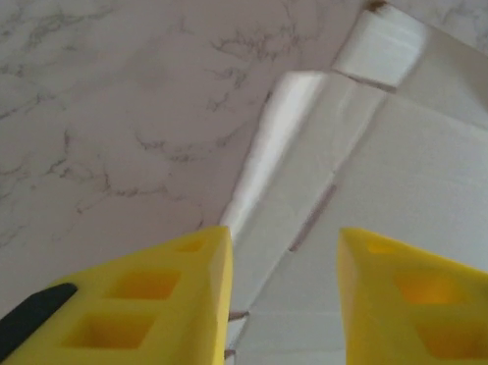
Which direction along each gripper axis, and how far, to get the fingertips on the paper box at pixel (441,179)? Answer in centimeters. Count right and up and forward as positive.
[7.2, -3.5, 7.5]
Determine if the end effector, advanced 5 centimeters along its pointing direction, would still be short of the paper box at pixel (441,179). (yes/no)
Yes
